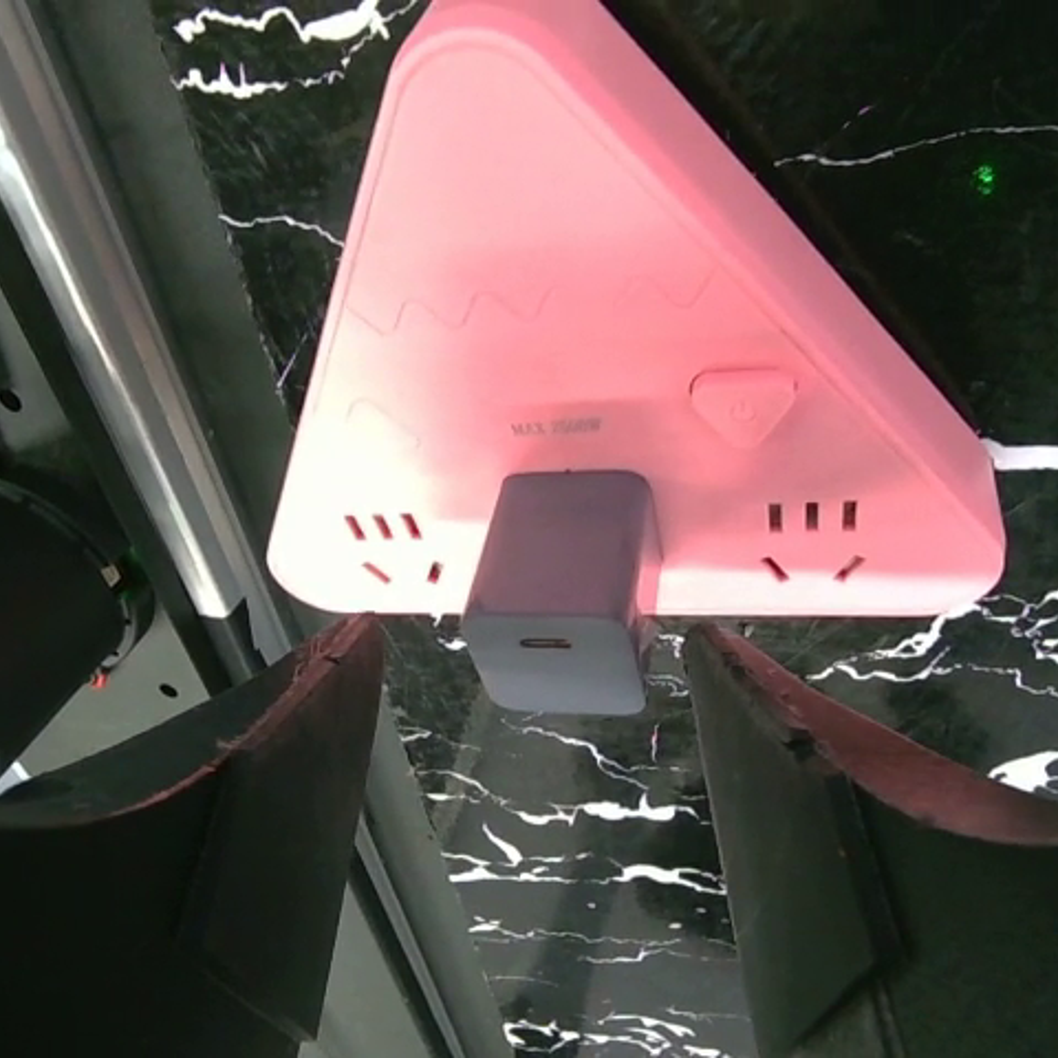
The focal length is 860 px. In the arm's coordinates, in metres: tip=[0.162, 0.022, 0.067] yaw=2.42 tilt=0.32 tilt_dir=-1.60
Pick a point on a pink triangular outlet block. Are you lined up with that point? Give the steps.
Pink triangular outlet block: at (574, 292)
Going straight down, the gripper lands at: (534, 648)
Offset right in the image ~ 0.002 m
Offset up in the image ~ 0.058 m
Image right, in the arm's axes = (cos(yaw), sin(yaw)) = (cos(2.42), sin(2.42)) = (-0.751, 0.661)
Image up, in the arm's axes = (-sin(yaw), cos(yaw)) = (-0.661, -0.751)
Move = offset right * image right + offset up * image up = 0.002 * (-0.751, 0.661) + 0.058 * (-0.661, -0.751) = (-0.040, -0.042) m
Target = tip + move = (0.162, 0.022) + (-0.040, -0.042) = (0.122, -0.020) m
Distance to move = sqrt((-0.040)**2 + (-0.042)**2) = 0.058 m
Lined up (within 0.02 m)? 0.058 >= 0.02, so no
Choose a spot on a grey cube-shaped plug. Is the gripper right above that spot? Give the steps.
Grey cube-shaped plug: at (569, 567)
Going straight down, the gripper lands at: (534, 648)
Offset right in the image ~ 0.006 m
Offset up in the image ~ 0.017 m
Image right, in the arm's axes = (cos(yaw), sin(yaw)) = (cos(2.42), sin(2.42)) = (-0.751, 0.661)
Image up, in the arm's axes = (-sin(yaw), cos(yaw)) = (-0.661, -0.751)
Move = offset right * image right + offset up * image up = 0.006 * (-0.751, 0.661) + 0.017 * (-0.661, -0.751) = (-0.016, -0.009) m
Target = tip + move = (0.162, 0.022) + (-0.016, -0.009) = (0.146, 0.013) m
Distance to move = sqrt((-0.016)**2 + (-0.009)**2) = 0.018 m
Lined up (within 0.02 m)? 0.018 < 0.02, so yes
